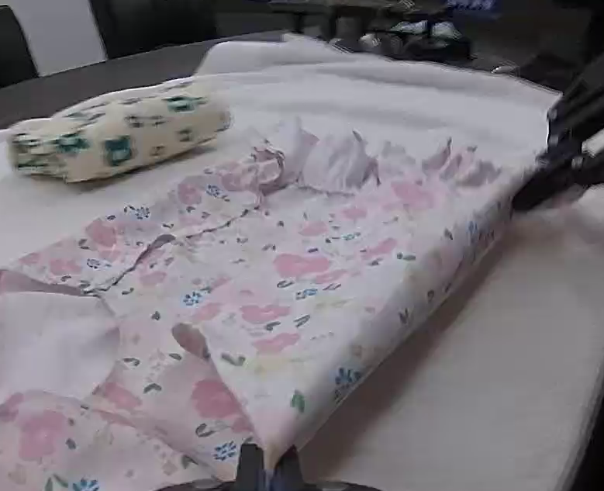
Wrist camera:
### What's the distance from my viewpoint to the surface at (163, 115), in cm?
It's about 49.5 cm away.

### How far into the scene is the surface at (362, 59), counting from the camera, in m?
Maybe 0.918 m.

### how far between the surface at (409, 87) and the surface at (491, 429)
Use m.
I get 0.676 m.

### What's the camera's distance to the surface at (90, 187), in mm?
469 mm, roughly.

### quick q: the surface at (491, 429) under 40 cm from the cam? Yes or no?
Yes

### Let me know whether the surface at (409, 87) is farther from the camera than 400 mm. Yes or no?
Yes

